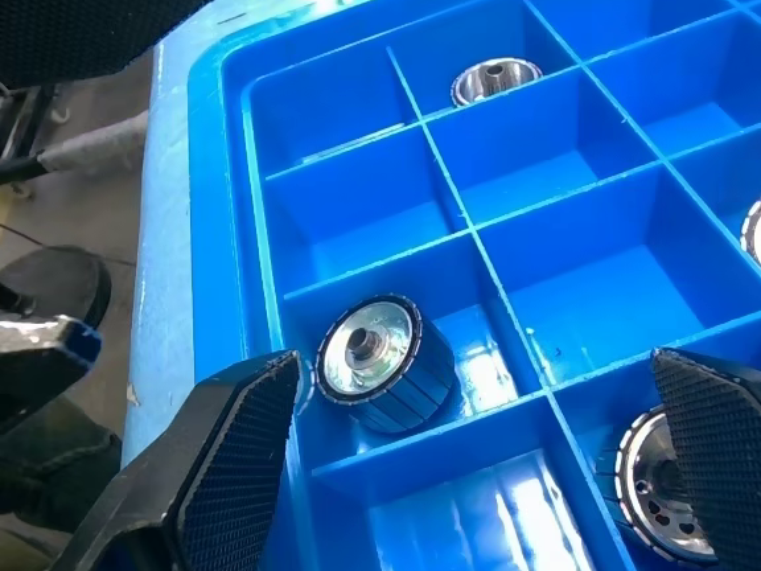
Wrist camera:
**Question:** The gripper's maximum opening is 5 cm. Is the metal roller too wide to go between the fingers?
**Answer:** no

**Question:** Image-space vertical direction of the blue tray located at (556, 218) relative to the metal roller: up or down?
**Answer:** up

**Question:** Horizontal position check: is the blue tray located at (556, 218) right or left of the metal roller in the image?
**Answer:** right

